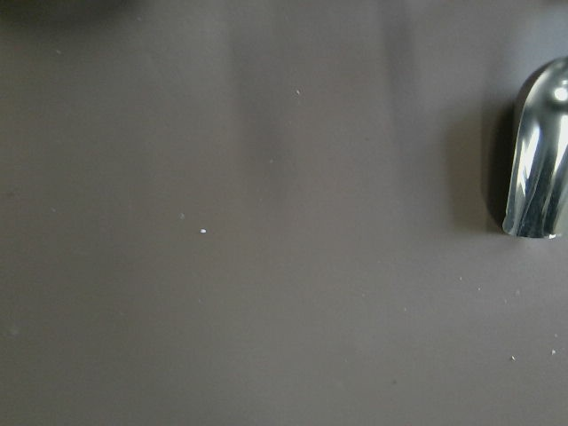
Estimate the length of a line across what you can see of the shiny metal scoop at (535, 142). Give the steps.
True size ≈ 11.5 cm
Edges: (535, 74), (535, 237)
Apparent size = 237 − 74 = 163 px
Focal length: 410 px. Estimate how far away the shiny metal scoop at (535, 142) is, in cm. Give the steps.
Depth = focal length × true size / apparent size = 410 × 11.5 / 163 = 28.9 cm
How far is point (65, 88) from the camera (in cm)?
25.7
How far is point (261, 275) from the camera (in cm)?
28.5
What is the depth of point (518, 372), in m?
0.320
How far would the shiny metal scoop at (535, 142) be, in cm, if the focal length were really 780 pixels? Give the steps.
Depth = focal length × true size / apparent size = 780 × 11.5 / 163 = 55.0 cm
